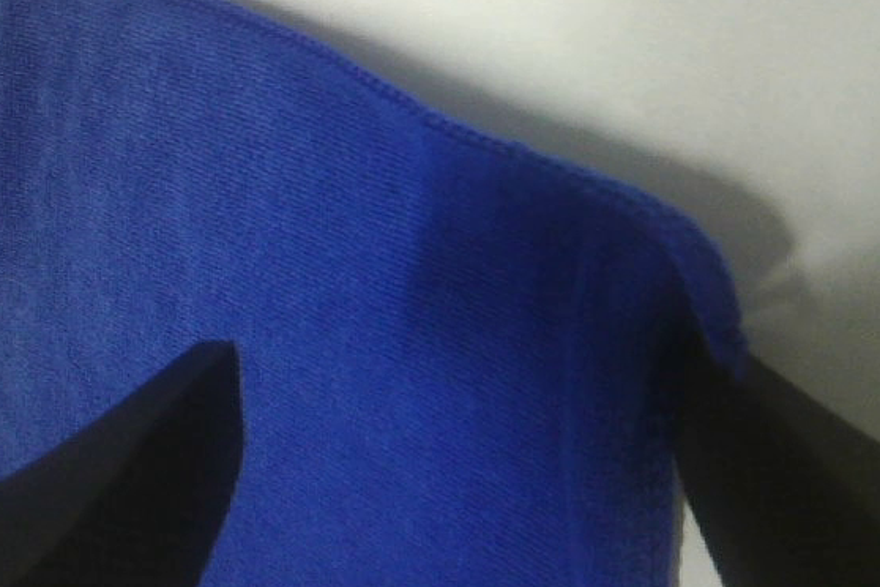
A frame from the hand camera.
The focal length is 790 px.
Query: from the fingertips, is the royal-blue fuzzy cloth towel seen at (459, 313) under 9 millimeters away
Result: nope
